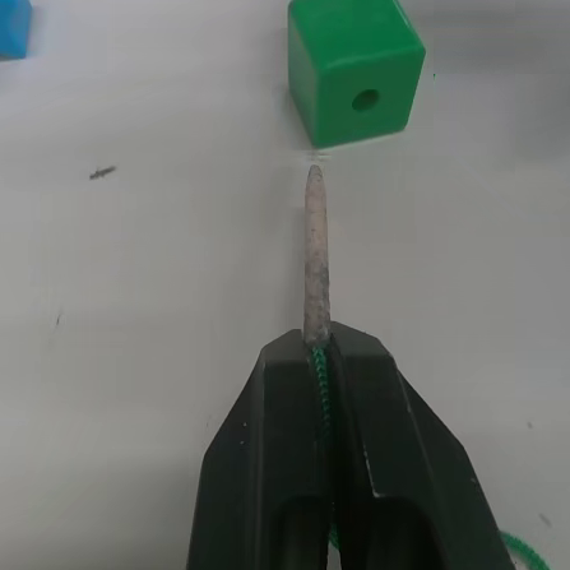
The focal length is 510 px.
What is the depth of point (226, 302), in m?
0.122
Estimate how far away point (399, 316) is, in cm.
11.8
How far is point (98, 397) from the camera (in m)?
0.112
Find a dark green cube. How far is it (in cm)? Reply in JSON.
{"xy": [353, 86], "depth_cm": 12.8}
